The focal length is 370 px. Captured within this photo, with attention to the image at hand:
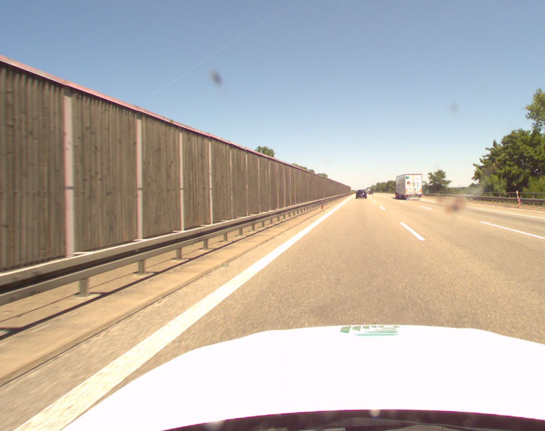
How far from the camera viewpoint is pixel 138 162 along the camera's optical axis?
9258 mm

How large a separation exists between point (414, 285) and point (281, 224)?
36.6 feet

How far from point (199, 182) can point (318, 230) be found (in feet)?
15.4

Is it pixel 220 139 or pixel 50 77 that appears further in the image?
pixel 220 139

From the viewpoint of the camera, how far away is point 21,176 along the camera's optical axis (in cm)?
653

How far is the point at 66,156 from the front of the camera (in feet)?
24.2

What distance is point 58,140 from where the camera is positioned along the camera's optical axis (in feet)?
23.5

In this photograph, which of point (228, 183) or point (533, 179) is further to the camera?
point (533, 179)

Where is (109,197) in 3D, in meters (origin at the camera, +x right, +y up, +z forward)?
(-3.06, 0.40, 8.33)

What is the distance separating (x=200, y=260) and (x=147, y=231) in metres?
1.94

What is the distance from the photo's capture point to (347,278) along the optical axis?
6338 millimetres

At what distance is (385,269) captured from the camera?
6.89m

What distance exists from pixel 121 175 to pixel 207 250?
251cm

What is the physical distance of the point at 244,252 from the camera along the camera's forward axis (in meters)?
9.58

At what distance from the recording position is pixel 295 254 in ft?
29.8

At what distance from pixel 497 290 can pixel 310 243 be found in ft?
21.0

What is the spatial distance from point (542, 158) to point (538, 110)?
1485 inches

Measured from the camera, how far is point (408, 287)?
5.49 metres

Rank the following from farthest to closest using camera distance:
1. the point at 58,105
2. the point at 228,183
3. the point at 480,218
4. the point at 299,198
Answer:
the point at 299,198
the point at 480,218
the point at 228,183
the point at 58,105

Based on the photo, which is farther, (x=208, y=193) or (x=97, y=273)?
(x=208, y=193)

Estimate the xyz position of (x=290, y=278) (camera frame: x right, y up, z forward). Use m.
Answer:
(0.37, -1.08, 6.65)

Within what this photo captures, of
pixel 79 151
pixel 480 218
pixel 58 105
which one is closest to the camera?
pixel 58 105

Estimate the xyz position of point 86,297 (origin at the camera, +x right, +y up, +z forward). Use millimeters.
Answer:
(-2392, -1066, 5916)
